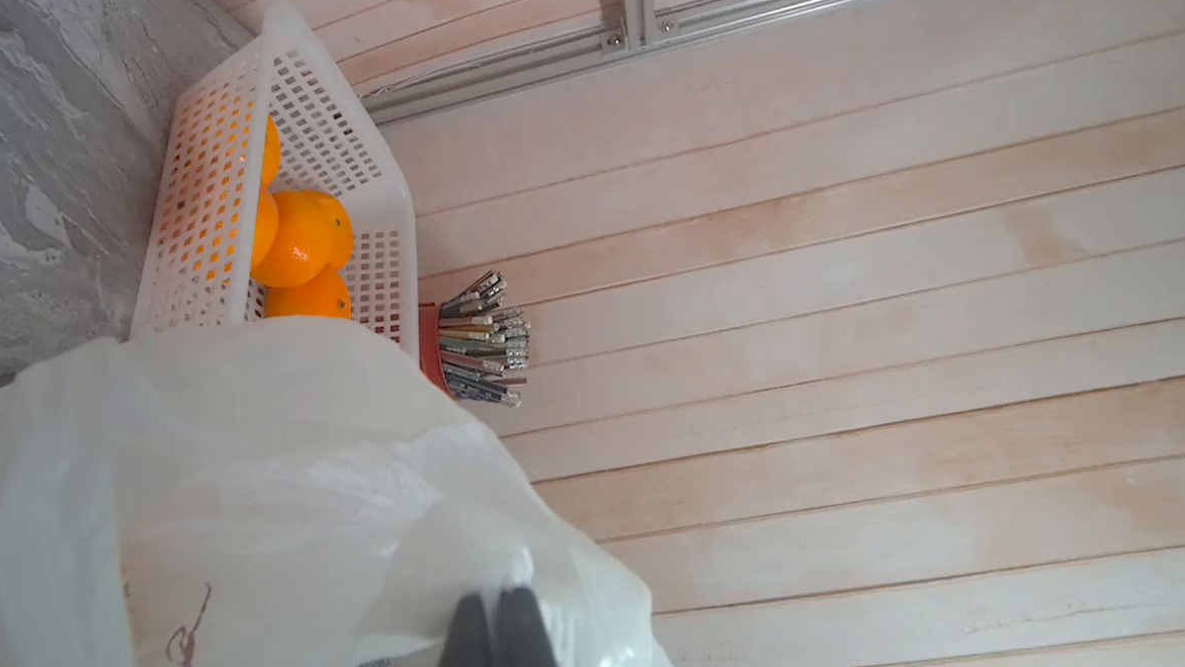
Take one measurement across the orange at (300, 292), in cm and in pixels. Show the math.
Actual size ≈ 6.1 cm
Opposite edges: (269, 292), (348, 293)
Apparent size = √((348 - 269)² + (293 - 292)²) = 79 px
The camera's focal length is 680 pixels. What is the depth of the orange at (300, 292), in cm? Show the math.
Distance = focal length · actual size / apparent size = 680 · 6.1 / 79 = 52.5 cm
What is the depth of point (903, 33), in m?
0.744
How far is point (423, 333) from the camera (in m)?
0.647
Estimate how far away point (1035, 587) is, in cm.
63.9
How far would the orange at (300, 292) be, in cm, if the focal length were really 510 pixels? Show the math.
Distance = focal length · actual size / apparent size = 510 · 6.1 / 79 = 39.4 cm
